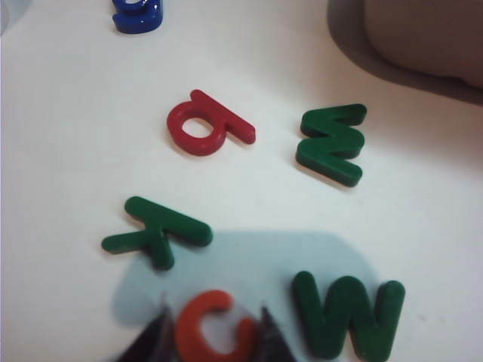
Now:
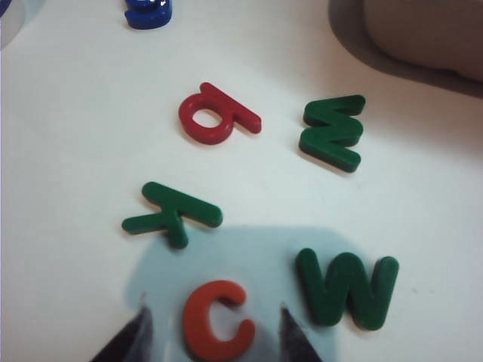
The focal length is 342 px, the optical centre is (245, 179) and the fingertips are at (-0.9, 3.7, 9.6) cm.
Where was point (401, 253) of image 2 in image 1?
[406, 276]
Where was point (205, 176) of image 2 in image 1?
[194, 190]
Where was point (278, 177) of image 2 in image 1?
[273, 192]
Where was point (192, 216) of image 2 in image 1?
[179, 234]
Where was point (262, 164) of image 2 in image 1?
[256, 177]
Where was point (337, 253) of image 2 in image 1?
[337, 276]
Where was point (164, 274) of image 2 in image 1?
[148, 297]
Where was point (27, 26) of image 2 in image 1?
[12, 28]
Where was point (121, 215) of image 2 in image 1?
[102, 233]
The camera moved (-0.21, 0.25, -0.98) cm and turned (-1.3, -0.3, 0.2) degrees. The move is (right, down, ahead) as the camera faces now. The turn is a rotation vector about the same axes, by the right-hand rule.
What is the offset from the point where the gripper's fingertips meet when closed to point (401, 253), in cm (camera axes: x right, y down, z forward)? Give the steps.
In image 1: (406, 276)
Lens distortion: small
Corrected for the turn = (406, 276) rotated by (1.3, 0.3, -0.2) degrees = (408, 267)
Parallax in y = 267 − 253 = 14 px
Pixels from centre = 267 − 179 = 88 px
Depth = (focal length × move down − pixels from centre × move ahead) ÷ parallax = (342 × 0.25 − 88 × (-0.98)) ÷ 14 = (85.5 − (-86.24)) ÷ 14 = 171.74 ÷ 14 = 12.3 cm
Right of the camera = (x − centre x) × depth ÷ focal length = (401 − 245) × 12.3 ÷ 342 = 5.6 cm
Down from the camera = (y − centre y) × depth ÷ focal length = (253 − 179) × 12.3 ÷ 342 = 2.7 cm
From the fingertips = (right, down, depth) − fingertips = (5.6, 2.7, 12.3) − (-0.9, 3.7, 9.6) = (6.5, -1.0, 2.7) cm
Would closing now pinch that exact spot? no
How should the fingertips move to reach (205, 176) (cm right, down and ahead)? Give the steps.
In image 1: (194, 190)
Lens distortion: small
Corrected for the turn = (194, 190) rotated by (1.3, 0.3, -0.2) degrees = (196, 182)
Parallax in x = 196 − 205 = -9 px, too small to triangulate
Depth ≈ 13.4 cm
Right of the camera = (x − centre x) × depth ÷ focal length = (205 − 245) × 13.4 ÷ 342 = -1.6 cm
Down from the camera = (y − centre y) × depth ÷ focal length = (176 − 179) × 13.4 ÷ 342 = -0.1 cm
From the fingertips = (right, down, depth) − fingertips = (-1.6, -0.1, 13.4) − (-0.9, 3.7, 9.6) = (-0.7, -3.8, 3.8) cm
Would closing now pinch that exact spot? no
